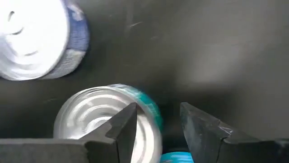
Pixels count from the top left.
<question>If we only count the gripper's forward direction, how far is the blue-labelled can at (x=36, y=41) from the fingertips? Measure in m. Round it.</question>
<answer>0.03</answer>
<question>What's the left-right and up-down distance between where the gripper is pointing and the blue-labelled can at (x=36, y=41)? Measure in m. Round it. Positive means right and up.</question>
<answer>-0.10, +0.05</answer>
